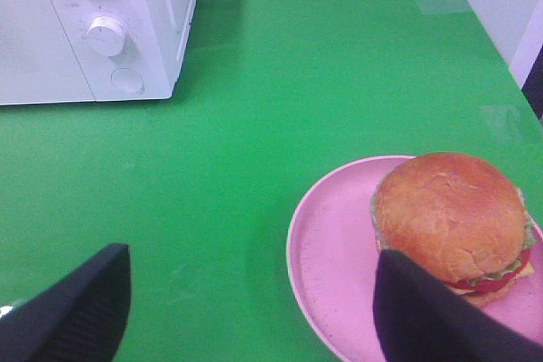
The lateral offset of the burger seen at column 449, row 218 from the gripper fingertips is 0.13 metres right.
Measured along the approach axis, the fingertips are short of the burger seen at column 449, row 218 by 0.16 metres.
